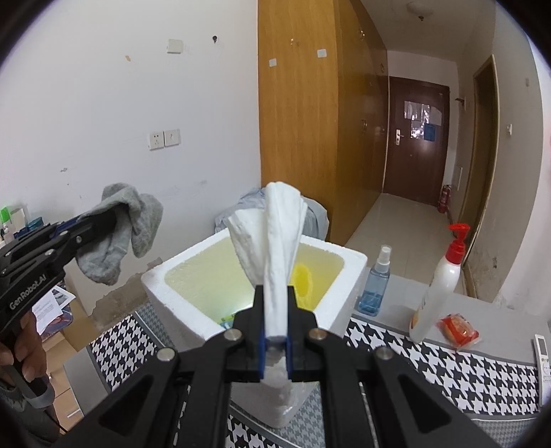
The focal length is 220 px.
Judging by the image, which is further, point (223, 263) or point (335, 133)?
point (335, 133)

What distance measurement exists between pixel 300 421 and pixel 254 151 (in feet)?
5.076

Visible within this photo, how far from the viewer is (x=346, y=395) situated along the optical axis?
0.140 ft

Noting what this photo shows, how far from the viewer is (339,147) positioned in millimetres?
1260

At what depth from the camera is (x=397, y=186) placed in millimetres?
3246

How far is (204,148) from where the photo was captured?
3.810 ft

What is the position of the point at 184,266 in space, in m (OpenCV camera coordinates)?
(-0.099, 0.045, 0.220)

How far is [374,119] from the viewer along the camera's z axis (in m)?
2.014

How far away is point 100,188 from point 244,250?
3.181ft

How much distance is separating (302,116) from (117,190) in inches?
52.83

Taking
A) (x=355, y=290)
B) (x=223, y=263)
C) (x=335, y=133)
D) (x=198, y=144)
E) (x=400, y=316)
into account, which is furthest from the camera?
(x=335, y=133)

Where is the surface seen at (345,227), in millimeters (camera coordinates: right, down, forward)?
(601, 27, 1809)

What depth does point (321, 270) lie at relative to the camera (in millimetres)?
244

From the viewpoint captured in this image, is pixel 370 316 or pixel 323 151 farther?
pixel 323 151

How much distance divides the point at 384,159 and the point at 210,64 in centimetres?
308.2

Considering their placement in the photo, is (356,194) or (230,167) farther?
(356,194)

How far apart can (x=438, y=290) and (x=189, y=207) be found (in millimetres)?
1208

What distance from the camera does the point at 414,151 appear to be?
2.858 meters

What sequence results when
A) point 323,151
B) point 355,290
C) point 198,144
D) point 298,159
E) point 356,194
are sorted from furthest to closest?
point 356,194 → point 298,159 → point 323,151 → point 198,144 → point 355,290

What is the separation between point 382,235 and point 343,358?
2.338 meters

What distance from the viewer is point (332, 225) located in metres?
1.487

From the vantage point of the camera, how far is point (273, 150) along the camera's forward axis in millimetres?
1507

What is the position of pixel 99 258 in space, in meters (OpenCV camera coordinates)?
(-0.137, 0.025, 0.128)
